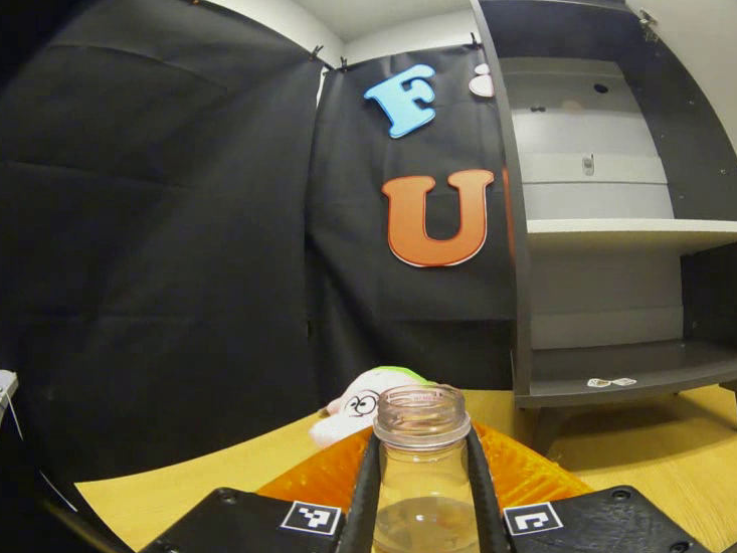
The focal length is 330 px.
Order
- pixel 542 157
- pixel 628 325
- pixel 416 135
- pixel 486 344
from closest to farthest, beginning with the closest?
pixel 628 325 → pixel 542 157 → pixel 486 344 → pixel 416 135

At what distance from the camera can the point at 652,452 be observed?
0.22 metres

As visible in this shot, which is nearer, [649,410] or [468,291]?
[649,410]

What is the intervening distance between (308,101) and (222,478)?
3.719 feet

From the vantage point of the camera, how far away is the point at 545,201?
530 mm

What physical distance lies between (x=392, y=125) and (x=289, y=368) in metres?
0.87

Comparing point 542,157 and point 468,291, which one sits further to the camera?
point 468,291

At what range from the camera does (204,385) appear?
678 millimetres

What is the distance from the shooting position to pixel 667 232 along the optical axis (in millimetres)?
228

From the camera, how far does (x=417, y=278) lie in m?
0.79

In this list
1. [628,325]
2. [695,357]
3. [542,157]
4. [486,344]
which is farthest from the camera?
[486,344]

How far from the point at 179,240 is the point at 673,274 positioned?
3.426 feet

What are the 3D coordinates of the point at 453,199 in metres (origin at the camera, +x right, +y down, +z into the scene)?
(0.213, -0.226, 0.781)

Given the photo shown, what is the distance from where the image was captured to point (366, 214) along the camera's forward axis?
878 millimetres

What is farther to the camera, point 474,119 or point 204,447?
point 474,119

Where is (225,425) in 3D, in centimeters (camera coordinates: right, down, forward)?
(-38.8, 42.0, 69.0)

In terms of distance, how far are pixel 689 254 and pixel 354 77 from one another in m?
1.23

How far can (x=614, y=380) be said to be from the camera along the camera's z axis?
25.0cm

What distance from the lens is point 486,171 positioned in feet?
2.46

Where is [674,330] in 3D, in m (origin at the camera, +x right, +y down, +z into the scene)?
(0.547, 0.113, 0.381)

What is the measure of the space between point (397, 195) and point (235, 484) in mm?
810

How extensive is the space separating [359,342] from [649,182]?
2.763 ft

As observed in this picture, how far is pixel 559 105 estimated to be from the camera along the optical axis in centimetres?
51.7
